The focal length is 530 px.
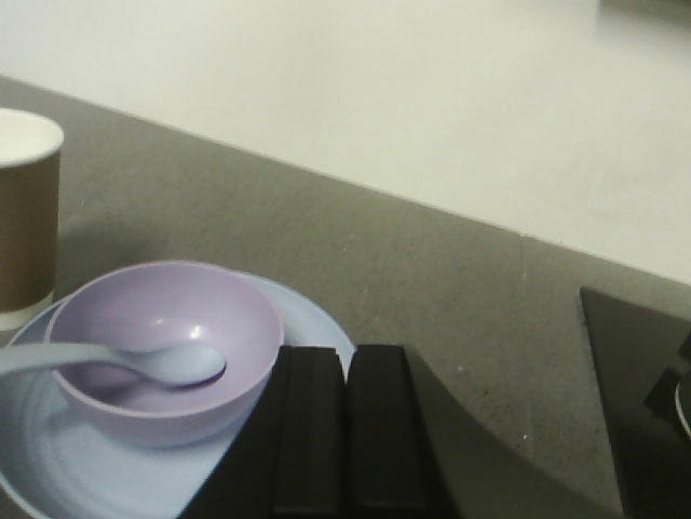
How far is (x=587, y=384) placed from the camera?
0.441 m

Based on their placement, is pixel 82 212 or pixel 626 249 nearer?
pixel 82 212

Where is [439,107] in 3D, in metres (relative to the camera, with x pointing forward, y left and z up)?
(0.635, -0.112, 0.159)

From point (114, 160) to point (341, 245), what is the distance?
291 mm

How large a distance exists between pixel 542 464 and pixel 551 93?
0.403 m

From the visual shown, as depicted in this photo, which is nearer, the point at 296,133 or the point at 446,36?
the point at 446,36

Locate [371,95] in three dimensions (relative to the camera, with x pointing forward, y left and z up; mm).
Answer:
(652, -32, 177)

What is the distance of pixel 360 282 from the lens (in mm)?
506

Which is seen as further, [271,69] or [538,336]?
[271,69]

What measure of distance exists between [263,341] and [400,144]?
0.389 m

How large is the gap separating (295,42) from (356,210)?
0.216 meters

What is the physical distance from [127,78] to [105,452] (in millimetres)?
577

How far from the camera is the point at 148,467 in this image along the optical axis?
0.965ft

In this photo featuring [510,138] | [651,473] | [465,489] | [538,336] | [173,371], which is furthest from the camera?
[510,138]

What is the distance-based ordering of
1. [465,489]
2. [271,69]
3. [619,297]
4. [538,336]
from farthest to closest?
[271,69]
[619,297]
[538,336]
[465,489]

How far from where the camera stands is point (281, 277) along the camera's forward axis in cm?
48.9

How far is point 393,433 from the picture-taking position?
0.085 m

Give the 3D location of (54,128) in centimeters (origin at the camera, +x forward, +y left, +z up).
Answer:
(36.2, 19.5, 7.6)

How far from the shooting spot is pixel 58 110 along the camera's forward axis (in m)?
0.719

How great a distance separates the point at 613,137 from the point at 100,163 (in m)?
0.575

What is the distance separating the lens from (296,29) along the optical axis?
0.643 m

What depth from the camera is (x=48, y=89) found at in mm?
776

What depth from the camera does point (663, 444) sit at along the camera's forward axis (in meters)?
0.392
